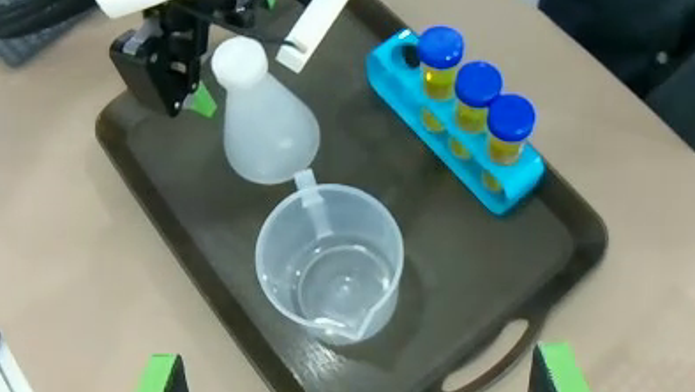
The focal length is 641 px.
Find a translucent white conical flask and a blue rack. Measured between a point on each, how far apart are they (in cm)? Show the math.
Translucent white conical flask: pixel (257, 132), depth ≈ 48.8 cm
Blue rack: pixel (463, 148), depth ≈ 52.4 cm
Offset across the image ≈ 16.6 cm
Depth offset = 52.4 - 48.8 = 3.6 cm
Distance = sqrt(offset across the image^2 + depth offset^2) = sqrt(16.6^2 + 3.6^2) = 17.0 cm
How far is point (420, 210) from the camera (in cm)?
53.2
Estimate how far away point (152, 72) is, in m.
0.35
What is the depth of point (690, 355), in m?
0.47
